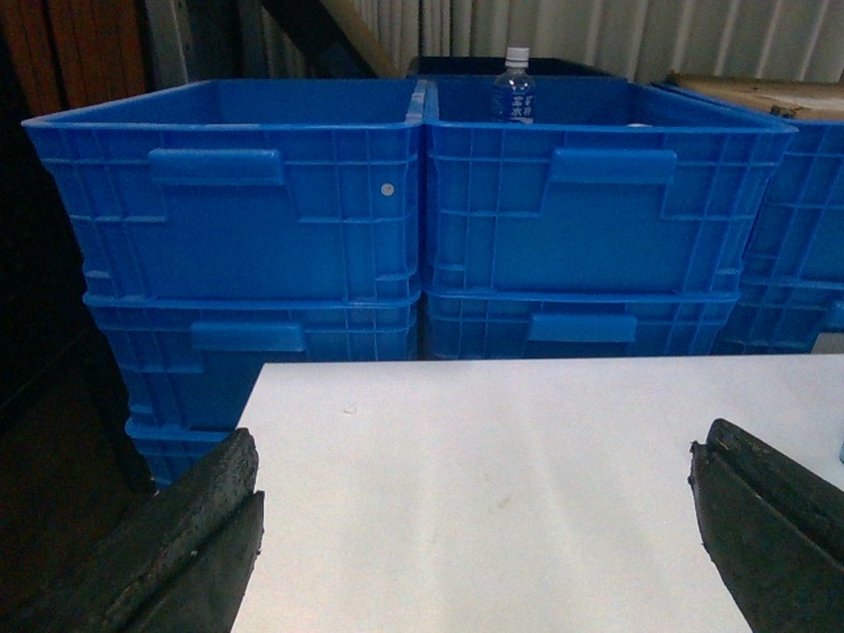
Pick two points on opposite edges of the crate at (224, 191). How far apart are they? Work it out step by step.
Real size ≈ 29.7 cm
Opposite edges: (60, 191), (417, 191)
Size in the image = 417 − 60 = 357 px
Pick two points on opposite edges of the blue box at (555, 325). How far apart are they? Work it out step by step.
Real size ≈ 30.1 cm
Opposite edges: (426, 325), (721, 327)
Size in the image = √((721 − 426)² + (327 − 325)²) = 295 px
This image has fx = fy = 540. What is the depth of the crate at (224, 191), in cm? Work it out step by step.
Distance from the camera = focal length × real size / size in the image = 540 × 29.7 / 357 = 44.9 cm
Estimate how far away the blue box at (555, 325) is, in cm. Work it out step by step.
Distance from the camera = focal length × real size / size in the image = 540 × 30.1 / 295 = 55.1 cm
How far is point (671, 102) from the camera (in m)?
0.66
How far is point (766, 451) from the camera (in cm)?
8.6
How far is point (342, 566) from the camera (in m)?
0.32
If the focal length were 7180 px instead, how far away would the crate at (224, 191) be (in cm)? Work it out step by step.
Distance from the camera = focal length × real size / size in the image = 7180 × 29.7 / 357 = 597.3 cm
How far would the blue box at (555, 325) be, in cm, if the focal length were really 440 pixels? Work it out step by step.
Distance from the camera = focal length × real size / size in the image = 440 × 30.1 / 295 = 44.9 cm
